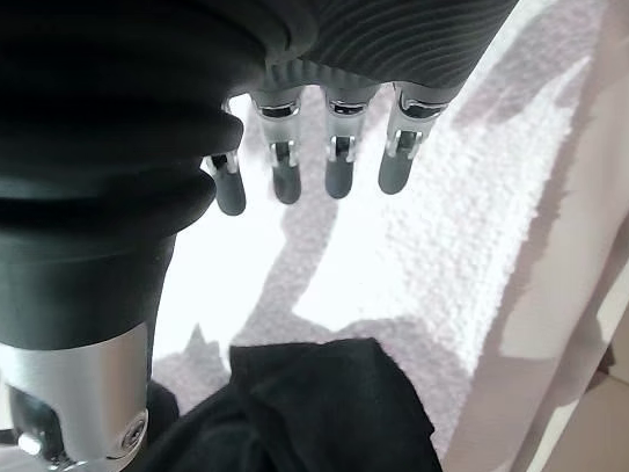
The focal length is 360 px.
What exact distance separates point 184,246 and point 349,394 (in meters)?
0.231

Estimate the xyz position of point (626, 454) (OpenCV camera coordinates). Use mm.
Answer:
(254, 178, 295)

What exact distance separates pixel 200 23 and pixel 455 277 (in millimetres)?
215

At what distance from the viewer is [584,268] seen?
263mm

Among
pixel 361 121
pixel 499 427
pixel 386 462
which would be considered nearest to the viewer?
pixel 361 121

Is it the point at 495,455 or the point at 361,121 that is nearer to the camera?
the point at 361,121

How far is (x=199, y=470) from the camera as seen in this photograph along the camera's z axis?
0.727ft

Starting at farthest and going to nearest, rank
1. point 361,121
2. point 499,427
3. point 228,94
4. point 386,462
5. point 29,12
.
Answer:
point 499,427
point 386,462
point 361,121
point 228,94
point 29,12

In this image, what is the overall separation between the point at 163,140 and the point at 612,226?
315 mm

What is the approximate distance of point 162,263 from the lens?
5.9cm

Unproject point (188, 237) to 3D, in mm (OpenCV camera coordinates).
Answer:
(-129, 1, 371)

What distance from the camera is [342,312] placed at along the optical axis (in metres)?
0.252

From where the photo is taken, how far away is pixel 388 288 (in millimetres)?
242

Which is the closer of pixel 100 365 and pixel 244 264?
pixel 100 365

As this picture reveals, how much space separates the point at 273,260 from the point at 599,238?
0.232m

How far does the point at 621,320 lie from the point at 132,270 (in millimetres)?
376

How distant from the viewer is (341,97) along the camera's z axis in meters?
0.127

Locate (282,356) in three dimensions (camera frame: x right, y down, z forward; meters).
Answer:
(-0.022, 0.082, 0.244)

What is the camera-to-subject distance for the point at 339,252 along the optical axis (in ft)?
0.854

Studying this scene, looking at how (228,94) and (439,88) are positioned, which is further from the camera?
(439,88)

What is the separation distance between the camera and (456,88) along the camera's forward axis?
124 millimetres

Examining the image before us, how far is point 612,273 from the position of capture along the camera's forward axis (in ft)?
0.952

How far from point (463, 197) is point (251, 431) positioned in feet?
0.642
